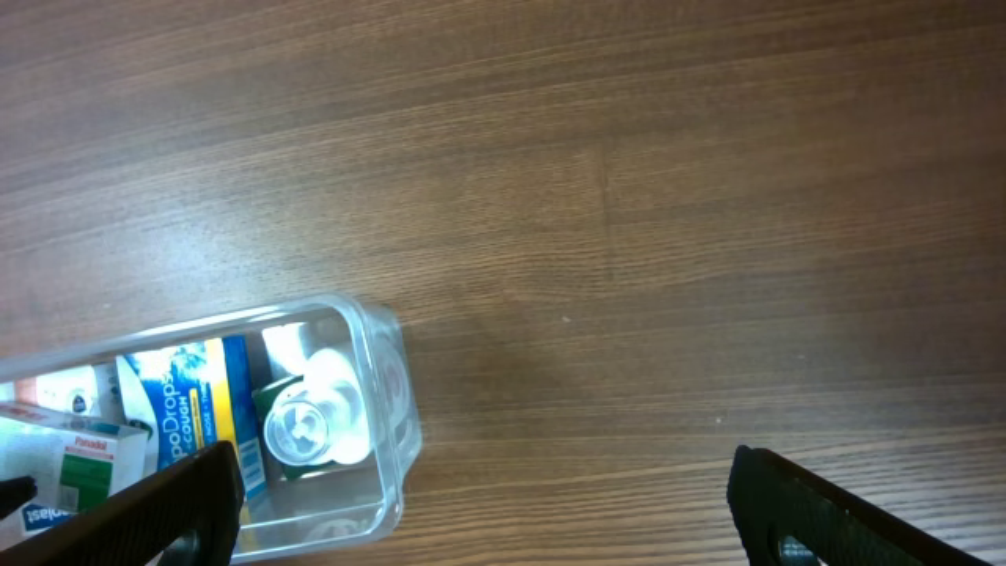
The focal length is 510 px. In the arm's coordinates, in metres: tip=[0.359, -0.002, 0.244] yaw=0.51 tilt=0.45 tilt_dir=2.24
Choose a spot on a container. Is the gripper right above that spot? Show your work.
Container: pixel (385, 411)
Spot straight below the gripper: (529, 339)
Offset right in the image: about -0.073 m
Offset up in the image: about -0.029 m
Image right, in the arm's axes = (cos(yaw), sin(yaw)) = (cos(0.51), sin(0.51)) = (0.873, 0.488)
Image up, in the arm's axes = (-sin(yaw), cos(yaw)) = (-0.488, 0.873)
Move = offset right * image right + offset up * image up = -0.073 * (0.873, 0.488) + (-0.029) * (-0.488, 0.873) = (-0.050, -0.061) m
New position = tip + move = (0.359, -0.002) + (-0.050, -0.061) = (0.309, -0.063) m
Distance to move = sqrt((-0.050)^2 + (-0.061)^2) = 0.079 m
Lined up (within 0.02 m)? 0.079 >= 0.02, so no
